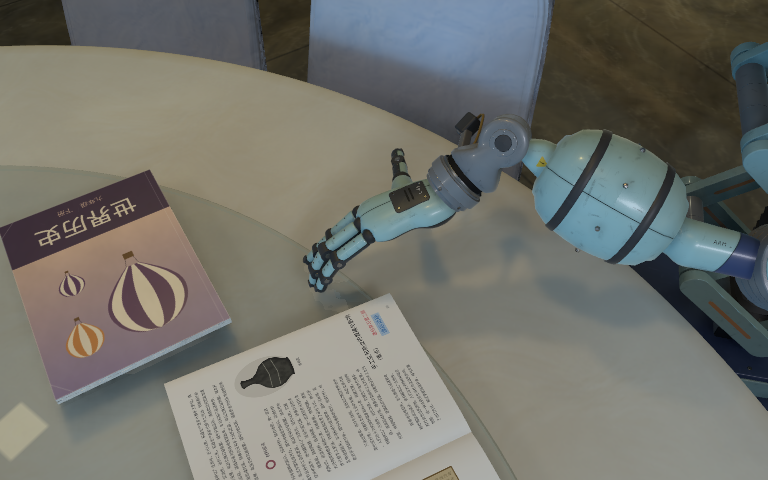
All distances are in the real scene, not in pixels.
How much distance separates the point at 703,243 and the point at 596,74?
171.7 cm

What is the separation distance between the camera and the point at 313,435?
71.2 cm

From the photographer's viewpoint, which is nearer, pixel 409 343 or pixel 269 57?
pixel 409 343

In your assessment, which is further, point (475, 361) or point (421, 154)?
point (421, 154)

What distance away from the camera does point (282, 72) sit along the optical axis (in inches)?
91.88

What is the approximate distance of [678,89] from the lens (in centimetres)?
226.0

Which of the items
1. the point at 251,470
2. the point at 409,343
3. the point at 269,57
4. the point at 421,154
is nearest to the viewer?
the point at 251,470

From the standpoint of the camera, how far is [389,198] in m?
0.789

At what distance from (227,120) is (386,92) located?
12.17 inches

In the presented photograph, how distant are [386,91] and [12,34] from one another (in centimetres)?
182.0

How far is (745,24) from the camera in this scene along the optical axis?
8.091 ft

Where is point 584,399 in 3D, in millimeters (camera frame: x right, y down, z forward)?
(217, 172, 785)

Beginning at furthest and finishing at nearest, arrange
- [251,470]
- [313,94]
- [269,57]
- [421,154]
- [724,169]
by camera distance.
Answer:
1. [269,57]
2. [724,169]
3. [313,94]
4. [421,154]
5. [251,470]

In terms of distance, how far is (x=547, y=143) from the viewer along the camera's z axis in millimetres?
743

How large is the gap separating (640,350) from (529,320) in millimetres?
127

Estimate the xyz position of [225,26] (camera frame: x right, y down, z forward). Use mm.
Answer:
(-319, -429, 1460)

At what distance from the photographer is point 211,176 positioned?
0.999 m

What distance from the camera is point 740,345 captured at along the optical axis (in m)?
1.463

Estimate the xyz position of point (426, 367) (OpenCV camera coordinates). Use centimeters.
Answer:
(4.4, 13.3, 75.8)

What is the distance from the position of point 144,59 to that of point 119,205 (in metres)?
0.362

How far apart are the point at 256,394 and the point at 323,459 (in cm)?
10.1

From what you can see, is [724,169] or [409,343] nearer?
[409,343]

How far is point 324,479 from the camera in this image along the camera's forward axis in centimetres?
68.4
